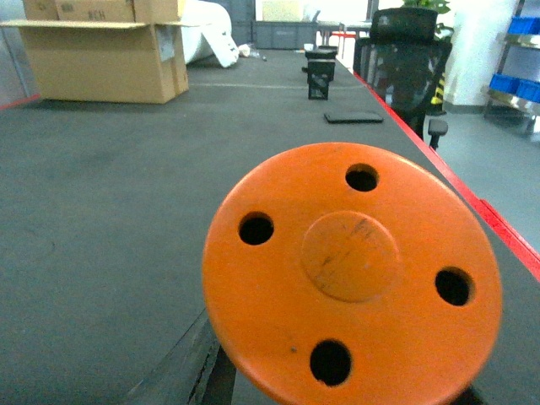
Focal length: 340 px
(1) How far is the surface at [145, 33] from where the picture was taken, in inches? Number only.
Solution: 41.7
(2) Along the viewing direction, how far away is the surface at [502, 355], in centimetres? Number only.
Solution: 34.2
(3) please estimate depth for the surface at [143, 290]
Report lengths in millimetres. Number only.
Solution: 406
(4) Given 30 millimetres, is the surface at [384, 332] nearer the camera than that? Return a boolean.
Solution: False
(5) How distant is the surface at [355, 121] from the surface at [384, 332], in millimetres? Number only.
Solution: 1015
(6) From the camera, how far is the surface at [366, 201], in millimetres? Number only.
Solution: 77
